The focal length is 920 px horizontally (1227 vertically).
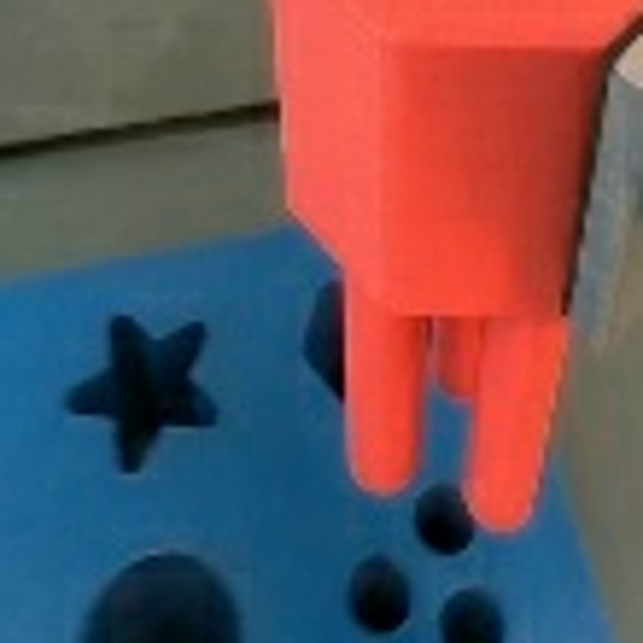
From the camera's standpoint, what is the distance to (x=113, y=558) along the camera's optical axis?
258 mm

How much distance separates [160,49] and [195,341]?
143 millimetres

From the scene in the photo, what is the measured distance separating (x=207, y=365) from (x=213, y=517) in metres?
0.041

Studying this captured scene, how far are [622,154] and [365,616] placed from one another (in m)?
0.177

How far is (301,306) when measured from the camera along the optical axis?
302 mm

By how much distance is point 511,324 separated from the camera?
0.500ft

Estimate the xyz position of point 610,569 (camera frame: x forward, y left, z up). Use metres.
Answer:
(0.310, -0.101, -0.065)

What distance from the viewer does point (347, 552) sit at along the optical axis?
0.259 metres

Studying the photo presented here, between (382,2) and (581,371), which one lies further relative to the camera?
(581,371)

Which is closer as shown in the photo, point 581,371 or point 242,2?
point 581,371

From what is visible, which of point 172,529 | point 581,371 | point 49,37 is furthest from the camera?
point 49,37

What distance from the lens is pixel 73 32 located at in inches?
15.78

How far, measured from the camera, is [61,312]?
0.988 feet

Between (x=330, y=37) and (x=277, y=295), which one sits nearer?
(x=330, y=37)

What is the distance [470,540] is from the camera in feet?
0.858

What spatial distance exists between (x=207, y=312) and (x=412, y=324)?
15.0 cm

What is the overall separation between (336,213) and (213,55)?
28.1cm

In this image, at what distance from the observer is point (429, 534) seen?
0.281 meters

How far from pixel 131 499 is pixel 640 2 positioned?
19.1 centimetres

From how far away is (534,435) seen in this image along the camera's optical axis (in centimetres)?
16.8

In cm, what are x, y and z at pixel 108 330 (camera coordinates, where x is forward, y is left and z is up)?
(29.8, 6.7, -0.2)

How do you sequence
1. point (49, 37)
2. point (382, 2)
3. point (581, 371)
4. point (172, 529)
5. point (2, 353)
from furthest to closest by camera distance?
point (49, 37) > point (581, 371) > point (2, 353) > point (172, 529) > point (382, 2)

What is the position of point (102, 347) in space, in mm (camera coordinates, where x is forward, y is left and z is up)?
(294, 67, -6)
